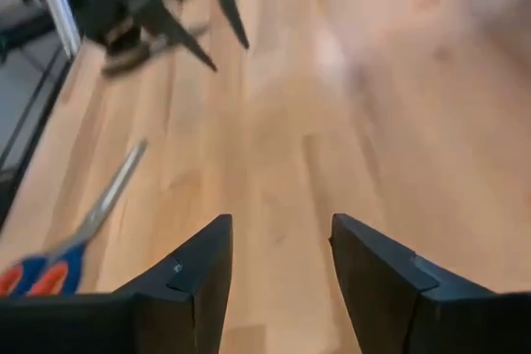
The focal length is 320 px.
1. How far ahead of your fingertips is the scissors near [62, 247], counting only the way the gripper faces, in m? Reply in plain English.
The forward offset of the scissors near [62, 247] from the gripper's fingertips along the gripper's axis is 0.143 m.
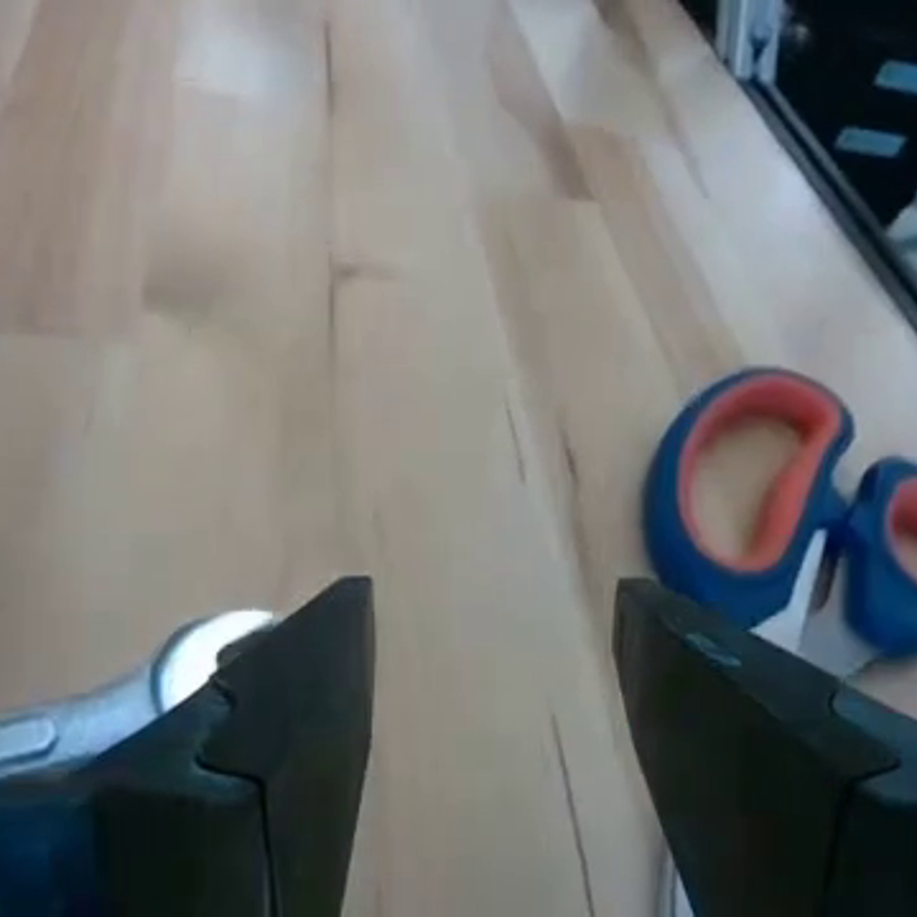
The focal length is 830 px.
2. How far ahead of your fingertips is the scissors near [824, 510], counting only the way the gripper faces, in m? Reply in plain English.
The forward offset of the scissors near [824, 510] from the gripper's fingertips along the gripper's axis is 0.077 m.
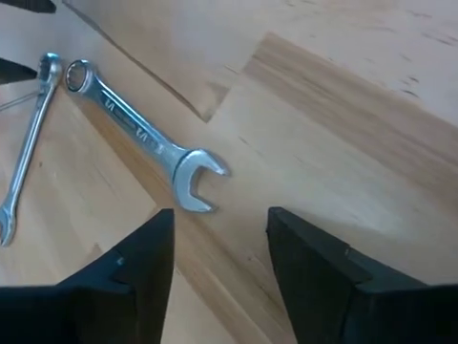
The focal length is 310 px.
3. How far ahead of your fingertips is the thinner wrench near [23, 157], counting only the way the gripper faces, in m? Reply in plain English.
The forward offset of the thinner wrench near [23, 157] from the gripper's fingertips along the gripper's axis is 0.092 m.
